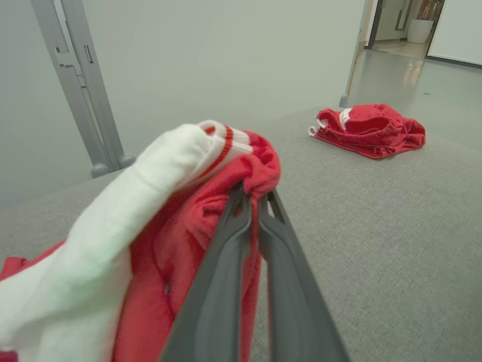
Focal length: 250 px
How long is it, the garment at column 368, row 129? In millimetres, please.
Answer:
approx. 187 mm
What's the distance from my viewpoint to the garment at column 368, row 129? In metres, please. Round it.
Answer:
approx. 0.38 m
